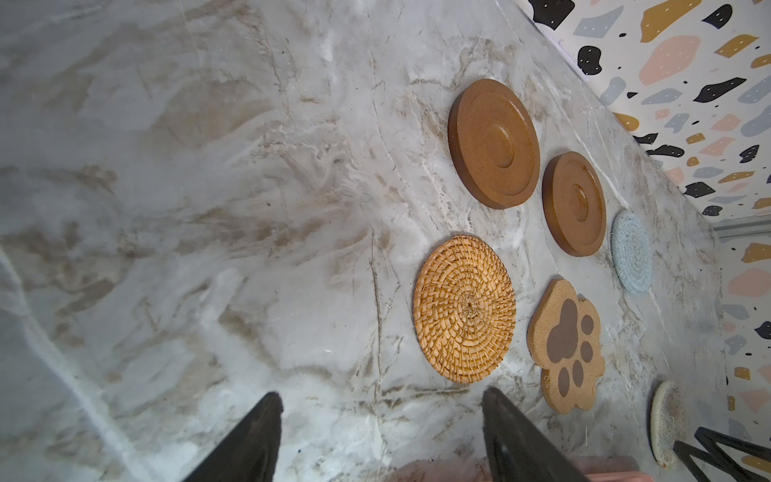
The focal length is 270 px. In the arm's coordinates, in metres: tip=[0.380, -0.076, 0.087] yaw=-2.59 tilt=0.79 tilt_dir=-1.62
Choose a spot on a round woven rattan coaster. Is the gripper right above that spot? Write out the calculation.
Round woven rattan coaster: at (465, 308)
Where the gripper would land: (319, 360)
Error right in the picture ≈ 0.112 m
Error up in the picture ≈ 0.026 m
Picture right, in the arm's axes = (cos(yaw), sin(yaw)) = (cos(-2.59), sin(-2.59)) = (-0.852, -0.524)
Picture up, in the arm's axes = (-sin(yaw), cos(yaw)) = (0.524, -0.852)
Move = error right * picture right + error up * picture up = 0.112 * (-0.852, -0.524) + 0.026 * (0.524, -0.852) = (-0.082, -0.081) m
Target = tip + move = (0.380, -0.076) + (-0.082, -0.081) = (0.298, -0.157) m
Length of the move = sqrt((-0.082)^2 + (-0.081)^2) = 0.115 m
Lined up (within 0.02 m)? 0.115 >= 0.02, so no
